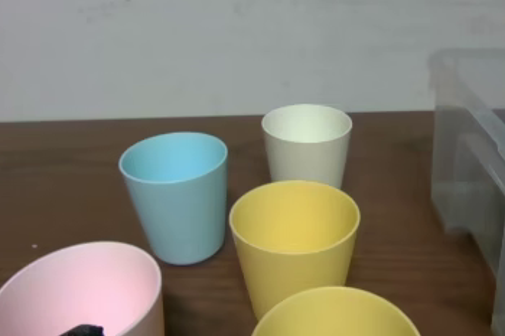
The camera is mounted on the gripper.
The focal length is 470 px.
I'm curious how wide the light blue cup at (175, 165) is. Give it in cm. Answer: Just about 6.6 centimetres.
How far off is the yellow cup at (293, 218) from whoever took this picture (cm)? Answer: Its depth is about 31.8 centimetres.
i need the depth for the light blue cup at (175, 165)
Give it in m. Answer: 0.365 metres, roughly.
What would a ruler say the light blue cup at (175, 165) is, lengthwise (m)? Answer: That's around 0.099 metres.
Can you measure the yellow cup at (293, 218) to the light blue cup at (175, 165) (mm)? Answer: I'd say 112 millimetres.
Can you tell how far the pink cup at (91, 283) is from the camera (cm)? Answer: Roughly 25.9 centimetres from the viewpoint.
